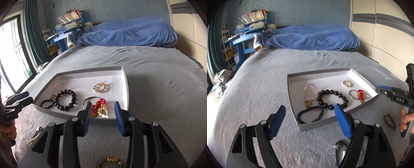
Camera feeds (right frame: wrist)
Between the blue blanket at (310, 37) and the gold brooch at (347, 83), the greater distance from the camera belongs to the blue blanket.
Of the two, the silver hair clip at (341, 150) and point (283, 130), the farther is point (283, 130).
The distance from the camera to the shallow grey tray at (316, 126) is 0.151m.
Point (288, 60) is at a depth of 0.481m.
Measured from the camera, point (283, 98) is 0.227m away.
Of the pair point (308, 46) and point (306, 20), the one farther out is point (306, 20).
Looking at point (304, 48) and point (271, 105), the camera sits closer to point (271, 105).
